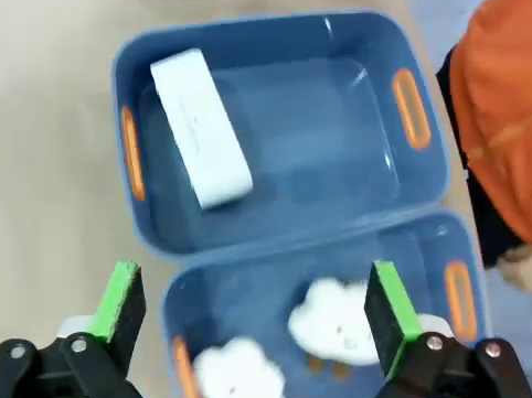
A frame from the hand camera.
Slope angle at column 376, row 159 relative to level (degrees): 2
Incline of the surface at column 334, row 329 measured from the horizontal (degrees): 14
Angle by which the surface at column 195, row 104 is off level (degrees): 1
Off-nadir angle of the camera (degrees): 12
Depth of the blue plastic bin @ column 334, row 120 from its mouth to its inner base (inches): 3
